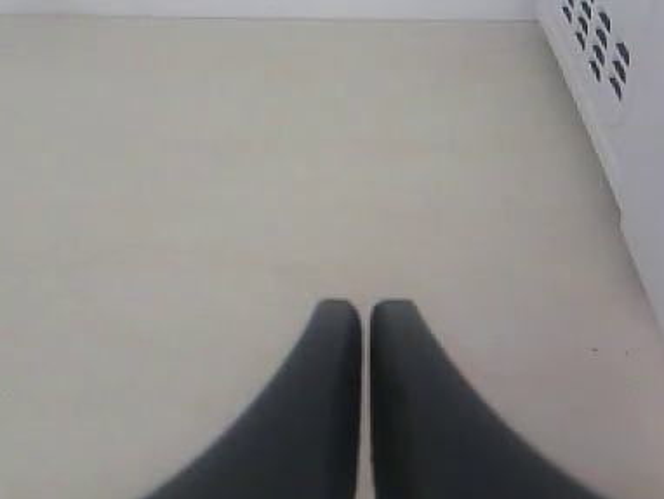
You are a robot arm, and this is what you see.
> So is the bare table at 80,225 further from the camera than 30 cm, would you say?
yes
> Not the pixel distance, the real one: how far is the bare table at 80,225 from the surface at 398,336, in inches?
15.5 in
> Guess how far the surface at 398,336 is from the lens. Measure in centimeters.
10.2 cm
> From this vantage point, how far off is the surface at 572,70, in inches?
20.8 in
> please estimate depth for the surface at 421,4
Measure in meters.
0.660 m
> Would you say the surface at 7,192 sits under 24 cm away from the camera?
no
